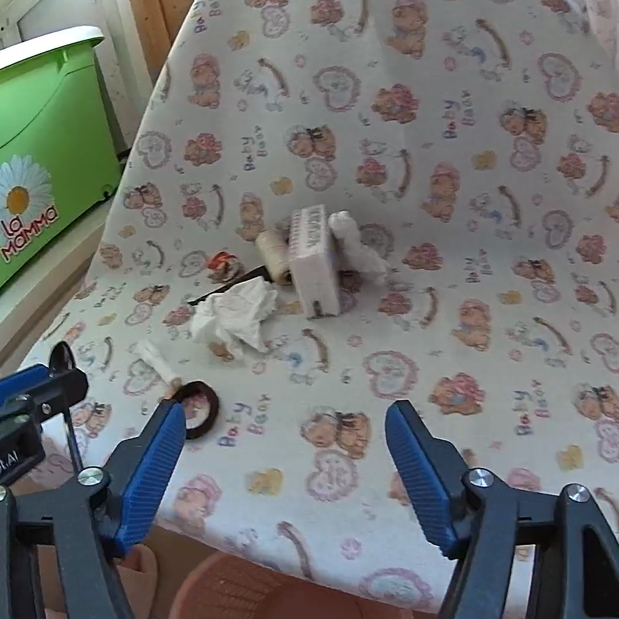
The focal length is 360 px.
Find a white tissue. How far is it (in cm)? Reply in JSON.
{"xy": [228, 319], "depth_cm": 24.1}
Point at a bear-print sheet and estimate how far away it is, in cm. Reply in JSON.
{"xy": [419, 76], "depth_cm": 19.8}
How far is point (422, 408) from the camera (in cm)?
18.3
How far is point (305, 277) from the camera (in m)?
0.228
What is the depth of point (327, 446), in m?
0.178
